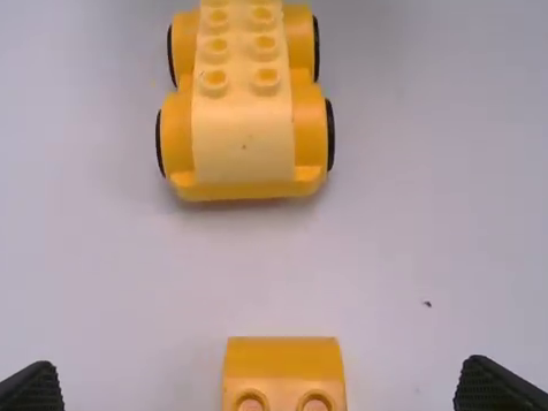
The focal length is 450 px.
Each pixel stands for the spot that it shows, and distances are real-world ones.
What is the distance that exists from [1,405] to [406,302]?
0.116 metres

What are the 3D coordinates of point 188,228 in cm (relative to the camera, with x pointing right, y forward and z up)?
(-3.1, 16.2, -0.8)

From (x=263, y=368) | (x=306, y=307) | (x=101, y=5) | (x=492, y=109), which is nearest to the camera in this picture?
(x=263, y=368)

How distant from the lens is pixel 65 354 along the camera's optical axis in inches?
5.42

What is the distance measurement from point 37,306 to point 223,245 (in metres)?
0.066

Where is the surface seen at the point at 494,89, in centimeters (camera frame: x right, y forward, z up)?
(9.5, 19.7, 5.0)

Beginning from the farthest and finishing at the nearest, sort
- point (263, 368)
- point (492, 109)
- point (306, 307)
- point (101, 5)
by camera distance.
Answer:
point (101, 5) → point (492, 109) → point (306, 307) → point (263, 368)

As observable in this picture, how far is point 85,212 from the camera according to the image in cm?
16.7

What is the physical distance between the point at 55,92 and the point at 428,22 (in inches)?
7.06

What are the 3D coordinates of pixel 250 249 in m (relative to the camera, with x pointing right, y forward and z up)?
(-0.008, 0.157, -0.015)

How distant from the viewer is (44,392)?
8.5 cm

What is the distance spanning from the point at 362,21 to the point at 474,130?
8.1cm

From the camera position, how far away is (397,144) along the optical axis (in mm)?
182

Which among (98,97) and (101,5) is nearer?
(98,97)

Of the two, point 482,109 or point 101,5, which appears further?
point 101,5

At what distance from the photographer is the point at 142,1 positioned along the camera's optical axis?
0.237m

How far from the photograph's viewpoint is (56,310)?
0.146 m

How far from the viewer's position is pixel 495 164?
0.175 metres

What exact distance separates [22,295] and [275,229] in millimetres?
90

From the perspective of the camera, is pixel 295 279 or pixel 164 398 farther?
pixel 295 279

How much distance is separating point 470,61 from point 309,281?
13.1 centimetres

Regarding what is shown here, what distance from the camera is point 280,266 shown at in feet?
0.503

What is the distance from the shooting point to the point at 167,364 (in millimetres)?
136
